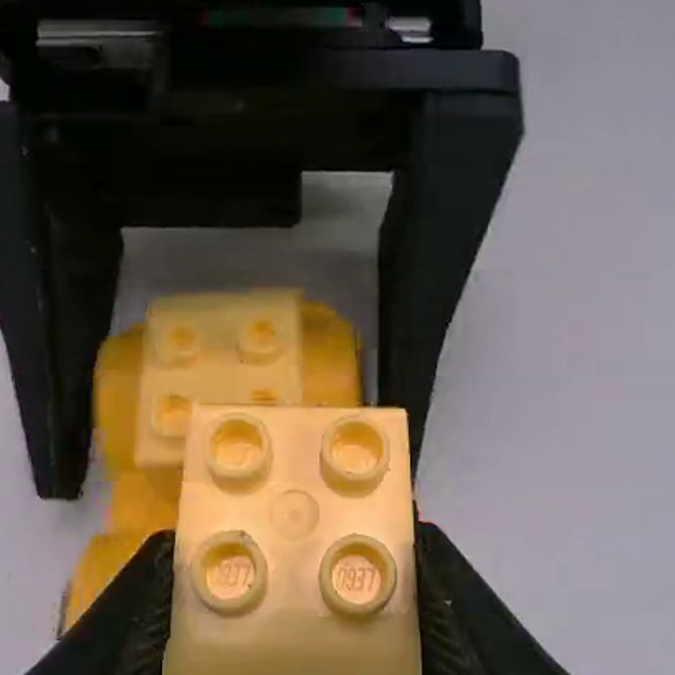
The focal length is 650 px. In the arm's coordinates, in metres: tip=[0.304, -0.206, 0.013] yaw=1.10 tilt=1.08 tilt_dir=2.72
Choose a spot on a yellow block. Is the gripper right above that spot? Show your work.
Yellow block: at (295, 660)
Where the gripper would land: (295, 563)
Gap right in the picture ≈ 0.001 m
Gap up in the picture ≈ -0.014 m
Picture right, in the arm's axes = (cos(yaw), sin(yaw)) = (cos(1.10), sin(1.10)) = (0.454, 0.891)
Picture up, in the arm's axes = (-sin(yaw), cos(yaw)) = (-0.891, 0.454)
Move = gap right × picture right + gap up × picture up = 0.001 × (0.454, 0.891) + (-0.014) × (-0.891, 0.454) = (0.013, -0.005) m
Target = tip + move = (0.304, -0.206) + (0.013, -0.005) = (0.317, -0.211) m
Distance to move = √(0.013² + (-0.005)²) = 0.014 m
Lined up (within 0.02 m)? 0.014 < 0.02, so yes
